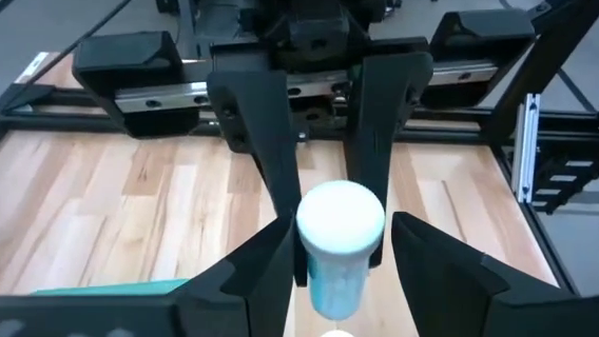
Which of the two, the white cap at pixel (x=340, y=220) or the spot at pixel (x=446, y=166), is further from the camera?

The spot at pixel (x=446, y=166)

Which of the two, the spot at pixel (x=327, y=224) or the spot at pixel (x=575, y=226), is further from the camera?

The spot at pixel (x=575, y=226)

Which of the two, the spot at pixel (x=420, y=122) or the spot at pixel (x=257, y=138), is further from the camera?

The spot at pixel (x=420, y=122)

